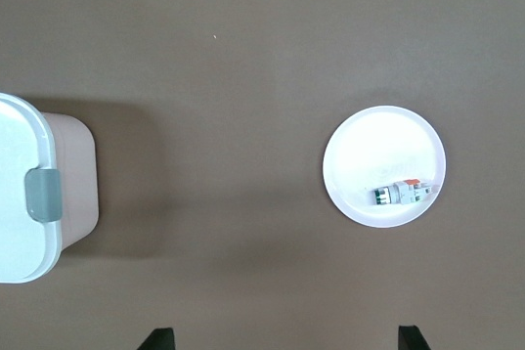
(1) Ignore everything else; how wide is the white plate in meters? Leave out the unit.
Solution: 0.186
